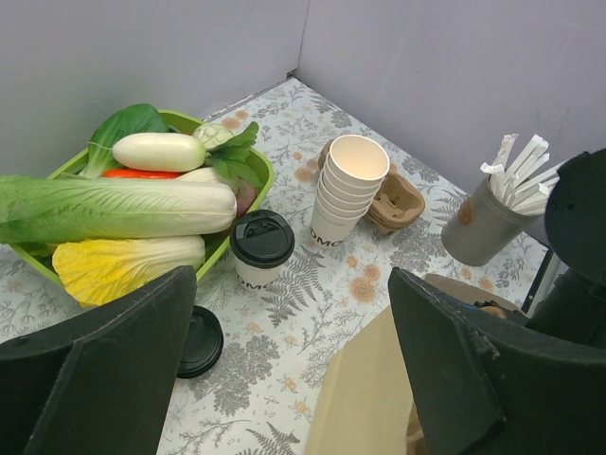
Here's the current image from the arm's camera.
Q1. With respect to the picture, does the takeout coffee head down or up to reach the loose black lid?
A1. Down.

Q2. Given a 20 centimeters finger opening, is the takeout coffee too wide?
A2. No.

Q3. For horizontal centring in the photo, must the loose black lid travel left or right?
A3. Right.

